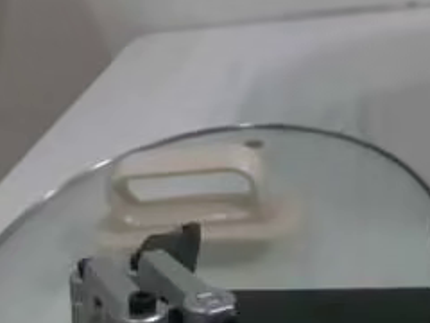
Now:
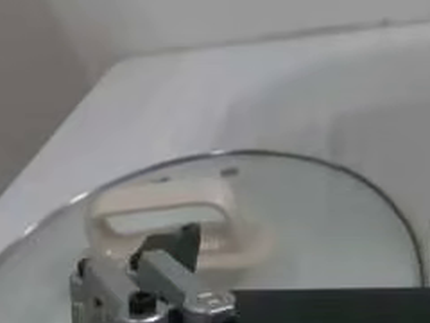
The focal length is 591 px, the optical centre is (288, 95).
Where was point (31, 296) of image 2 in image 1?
[49, 261]
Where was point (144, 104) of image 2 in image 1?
[165, 77]
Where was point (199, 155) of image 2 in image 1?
[224, 127]
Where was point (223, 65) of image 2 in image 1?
[246, 41]
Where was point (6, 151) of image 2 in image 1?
[24, 123]
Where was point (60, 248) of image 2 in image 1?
[79, 212]
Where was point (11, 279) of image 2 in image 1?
[29, 243]
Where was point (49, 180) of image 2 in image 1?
[68, 148]
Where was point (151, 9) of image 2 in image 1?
out of view
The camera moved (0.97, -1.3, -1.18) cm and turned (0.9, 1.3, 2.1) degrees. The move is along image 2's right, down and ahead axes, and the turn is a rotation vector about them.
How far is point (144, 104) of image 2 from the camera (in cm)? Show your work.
Same point in image 1: (165, 77)
Lens distortion: small
Corrected for the turn = (165, 77) rotated by (-0.9, -1.3, -2.1) degrees = (151, 91)
Parallax in y = 91 - 104 = -13 px
Pixels from centre = 91 - 95 = -4 px
Depth = (focal length × move down - pixels from centre × move ahead) / parallax = (591 × (-1.3) - (-4) × (-1.18)) / (-13) = (-768.3 - 4.72) / (-13) = -773.02 / (-13) = 59.5 cm
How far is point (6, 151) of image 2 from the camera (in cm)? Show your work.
Same point in image 1: (24, 123)
Lens distortion: small
Corrected for the turn = (24, 123) rotated by (-0.9, -1.3, -2.1) degrees = (9, 143)
Parallax in y = 143 - 151 = -8 px, too small to triangulate
Estimated depth ≈ 79.7 cm
